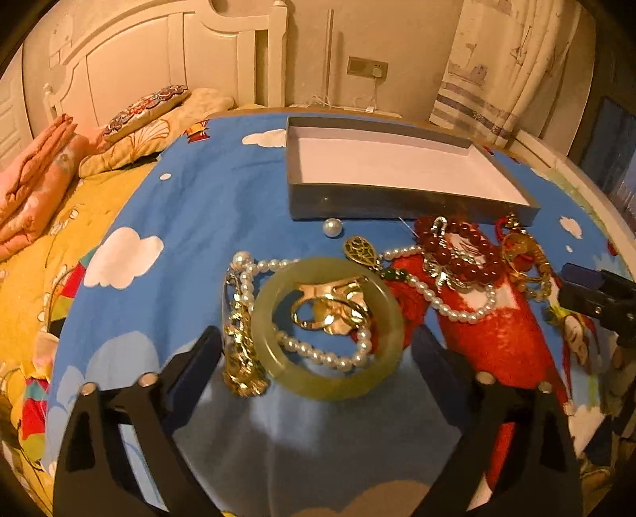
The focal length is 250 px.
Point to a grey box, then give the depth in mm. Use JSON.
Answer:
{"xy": [397, 206], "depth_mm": 185}

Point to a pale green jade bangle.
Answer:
(329, 382)

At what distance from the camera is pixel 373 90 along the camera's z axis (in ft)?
2.910

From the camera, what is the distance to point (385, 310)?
125 millimetres

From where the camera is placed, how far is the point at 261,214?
18.9cm

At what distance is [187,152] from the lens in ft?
0.835

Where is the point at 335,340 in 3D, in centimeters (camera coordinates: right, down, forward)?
(1.0, 4.3, 12.9)

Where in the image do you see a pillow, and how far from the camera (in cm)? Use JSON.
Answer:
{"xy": [148, 108], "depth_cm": 55.0}

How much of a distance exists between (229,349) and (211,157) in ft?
0.744

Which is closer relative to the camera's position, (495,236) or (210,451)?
(210,451)

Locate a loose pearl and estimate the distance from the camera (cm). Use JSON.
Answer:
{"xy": [331, 228], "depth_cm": 17.2}

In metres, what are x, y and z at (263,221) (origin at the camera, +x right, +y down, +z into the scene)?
(-0.041, -0.031, 0.184)

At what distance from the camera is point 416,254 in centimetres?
17.4

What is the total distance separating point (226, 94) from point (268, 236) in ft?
3.389

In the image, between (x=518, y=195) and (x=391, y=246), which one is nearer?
(x=391, y=246)

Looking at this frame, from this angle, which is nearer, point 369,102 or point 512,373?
point 512,373

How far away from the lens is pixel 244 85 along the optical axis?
81.6 cm

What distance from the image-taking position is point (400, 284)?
155mm

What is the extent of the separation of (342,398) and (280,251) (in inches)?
4.04

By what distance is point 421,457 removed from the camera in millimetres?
86

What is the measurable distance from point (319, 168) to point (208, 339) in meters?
0.199

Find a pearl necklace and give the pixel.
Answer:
(318, 353)
